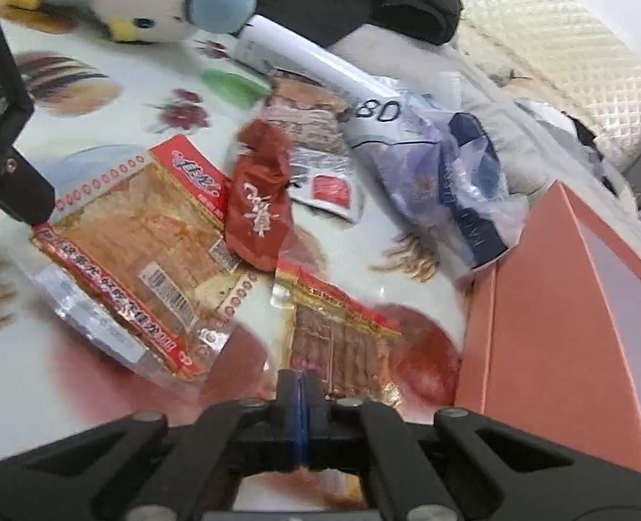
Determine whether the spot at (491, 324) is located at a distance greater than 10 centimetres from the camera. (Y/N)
Y

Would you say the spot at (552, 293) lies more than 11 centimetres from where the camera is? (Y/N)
Y

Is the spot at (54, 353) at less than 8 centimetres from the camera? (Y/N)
N

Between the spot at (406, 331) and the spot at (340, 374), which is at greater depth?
the spot at (406, 331)

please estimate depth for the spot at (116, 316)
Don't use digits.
eighteen centimetres

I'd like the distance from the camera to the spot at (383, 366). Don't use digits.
twenty-seven centimetres

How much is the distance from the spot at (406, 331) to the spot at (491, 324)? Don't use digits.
six centimetres

